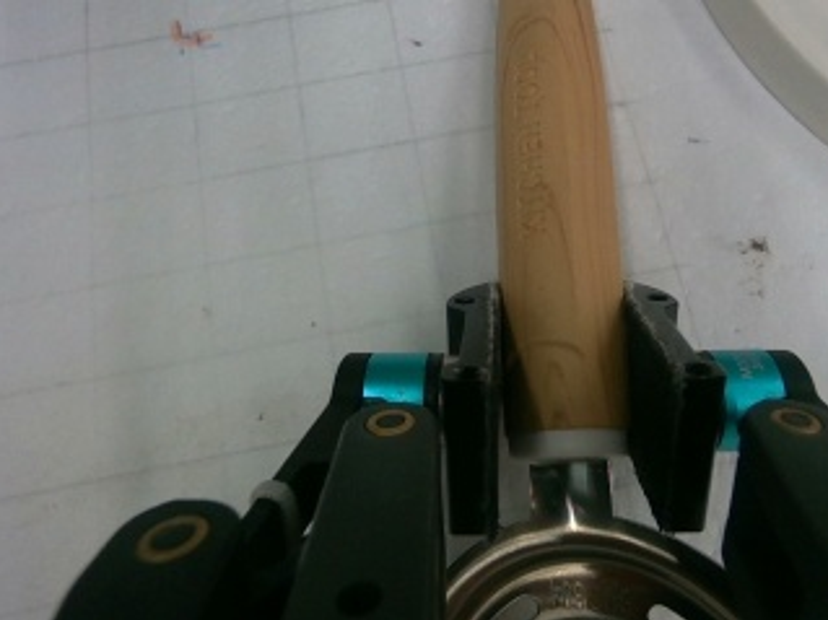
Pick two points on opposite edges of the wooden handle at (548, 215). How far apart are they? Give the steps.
Actual size ~ 1.9 cm
Edges: (500, 218), (614, 213)
Size in the image = sqrt((614 - 500)**2 + (218 - 213)**2) = 114 px
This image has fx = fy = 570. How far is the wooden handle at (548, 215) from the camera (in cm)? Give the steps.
Depth = focal length * actual size / size in the image = 570 * 1.9 / 114 = 9.5 cm
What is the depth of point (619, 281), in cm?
9.0
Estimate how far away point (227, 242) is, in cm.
11.8
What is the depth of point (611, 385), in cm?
8.3
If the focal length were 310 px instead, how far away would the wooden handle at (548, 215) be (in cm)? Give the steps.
Depth = focal length * actual size / size in the image = 310 * 1.9 / 114 = 5.2 cm
